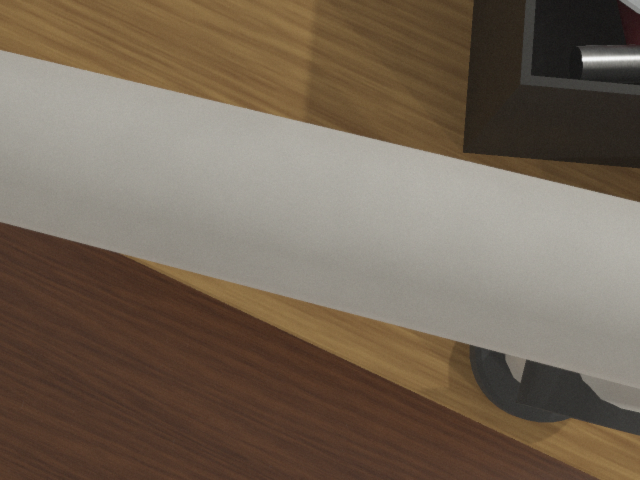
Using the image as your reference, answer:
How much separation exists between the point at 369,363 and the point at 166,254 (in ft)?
1.597

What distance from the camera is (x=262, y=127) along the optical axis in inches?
14.45

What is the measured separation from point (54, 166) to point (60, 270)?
4.086 ft

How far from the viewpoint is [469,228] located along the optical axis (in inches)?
13.64

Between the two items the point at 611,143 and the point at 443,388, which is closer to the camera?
the point at 611,143

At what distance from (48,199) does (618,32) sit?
0.623 meters

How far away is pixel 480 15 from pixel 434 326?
51.6cm

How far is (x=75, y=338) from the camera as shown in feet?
5.132

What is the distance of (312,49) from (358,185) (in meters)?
0.532

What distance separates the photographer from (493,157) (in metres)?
0.862

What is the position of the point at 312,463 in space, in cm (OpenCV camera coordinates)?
(-1.1, 32.3, 155.4)

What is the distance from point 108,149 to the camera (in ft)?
1.189

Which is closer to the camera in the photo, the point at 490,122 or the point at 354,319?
the point at 490,122

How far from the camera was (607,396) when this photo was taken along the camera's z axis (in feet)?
2.064

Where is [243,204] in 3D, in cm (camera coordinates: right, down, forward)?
(-2.5, -1.2, 35.5)

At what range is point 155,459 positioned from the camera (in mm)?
1549

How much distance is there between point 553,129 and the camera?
0.753 m

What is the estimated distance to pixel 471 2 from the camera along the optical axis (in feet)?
2.871

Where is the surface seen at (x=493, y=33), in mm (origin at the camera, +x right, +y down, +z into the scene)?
(123, -146, 759)

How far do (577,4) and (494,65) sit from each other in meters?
0.173
